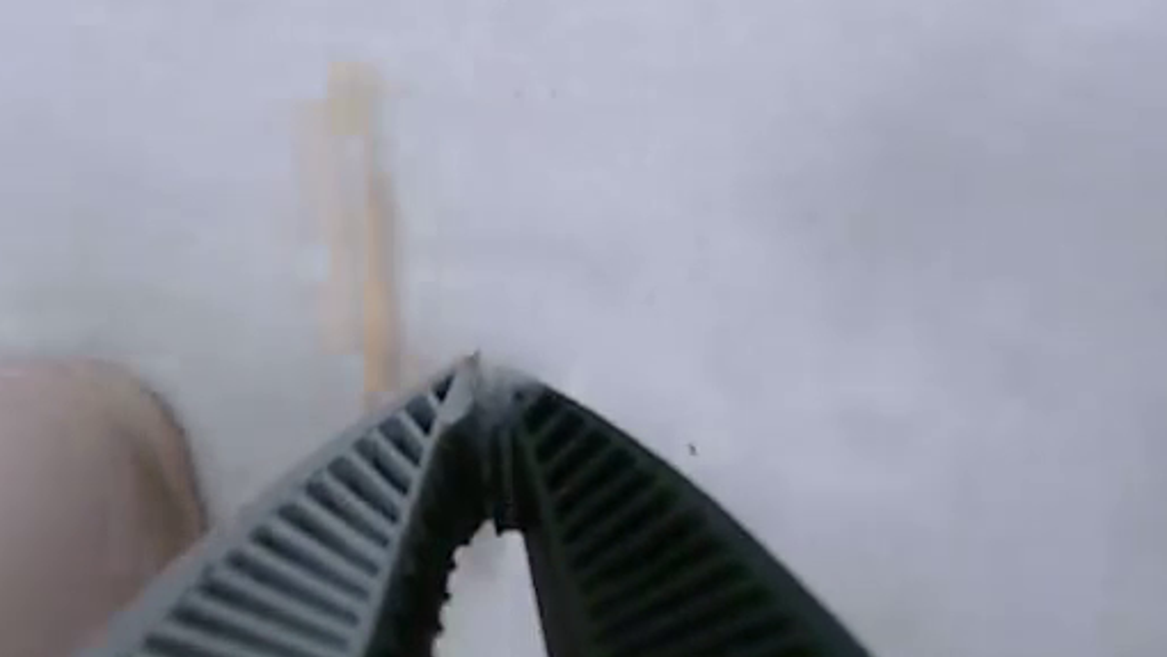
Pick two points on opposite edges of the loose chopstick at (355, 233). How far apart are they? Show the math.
Physical span ~ 1.3 cm
Endpoints: (319, 238), (396, 229)
Span in pixels = sqrt((396 - 319)**2 + (238 - 229)**2) = 78 px
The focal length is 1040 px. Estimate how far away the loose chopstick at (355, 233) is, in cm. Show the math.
Depth = focal length * physical span / span in pixels = 1040 * 1.3 / 78 = 17.3 cm
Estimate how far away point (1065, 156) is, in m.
0.162
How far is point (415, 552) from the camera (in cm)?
10.3
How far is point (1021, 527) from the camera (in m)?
0.187
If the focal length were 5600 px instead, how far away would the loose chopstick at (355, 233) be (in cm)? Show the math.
Depth = focal length * physical span / span in pixels = 5600 * 1.3 / 78 = 93.3 cm
